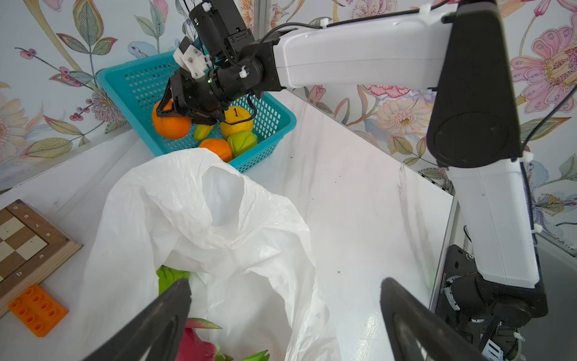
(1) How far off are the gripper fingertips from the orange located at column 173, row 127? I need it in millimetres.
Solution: 404 millimetres
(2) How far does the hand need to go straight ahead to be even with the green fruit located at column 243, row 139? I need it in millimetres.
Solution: 349 millimetres
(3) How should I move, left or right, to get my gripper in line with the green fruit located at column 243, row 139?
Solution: Left
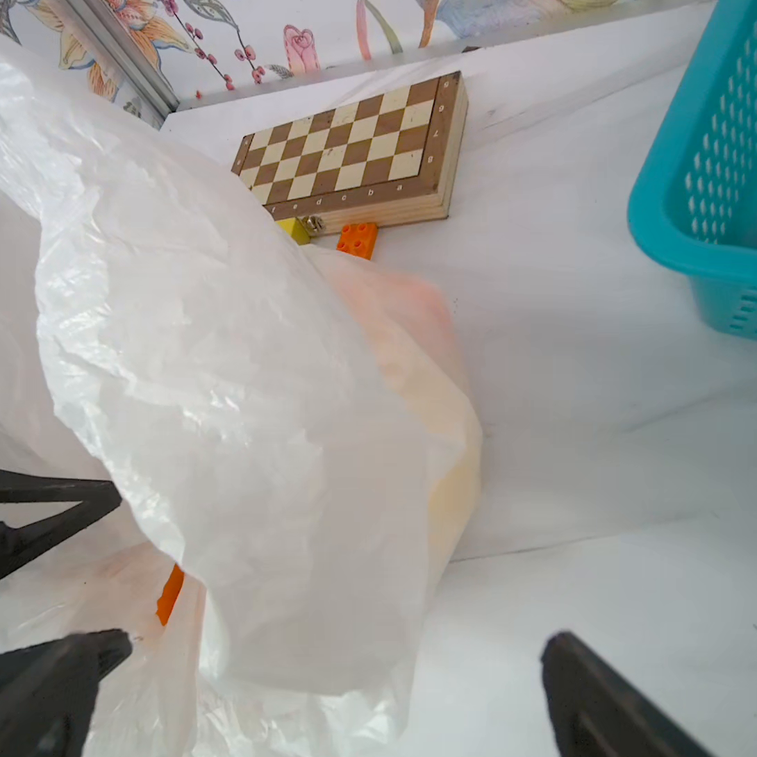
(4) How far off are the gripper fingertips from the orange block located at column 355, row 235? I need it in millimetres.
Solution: 364 millimetres
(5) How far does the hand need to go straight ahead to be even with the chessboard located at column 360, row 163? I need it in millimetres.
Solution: 389 millimetres
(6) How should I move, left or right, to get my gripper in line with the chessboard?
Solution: Right
